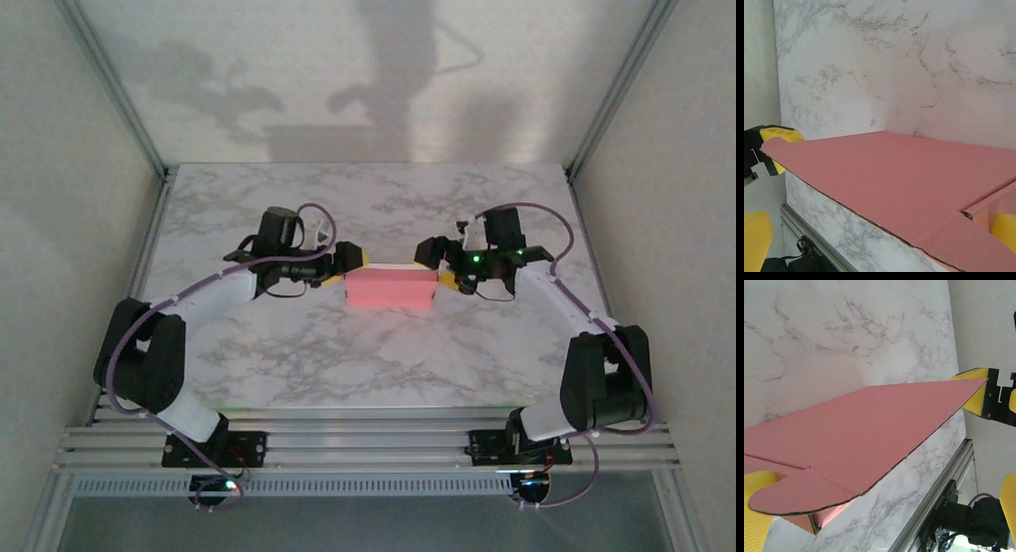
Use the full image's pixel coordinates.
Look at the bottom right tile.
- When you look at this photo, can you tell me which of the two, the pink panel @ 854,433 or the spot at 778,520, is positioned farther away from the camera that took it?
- The spot at 778,520
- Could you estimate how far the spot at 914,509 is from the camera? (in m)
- Around 0.419 metres
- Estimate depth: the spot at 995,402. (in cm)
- Around 27.0 centimetres
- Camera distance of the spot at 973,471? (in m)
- Around 0.750 metres
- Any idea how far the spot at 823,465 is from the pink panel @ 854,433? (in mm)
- Around 40 millimetres
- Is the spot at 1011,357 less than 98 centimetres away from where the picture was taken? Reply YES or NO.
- YES
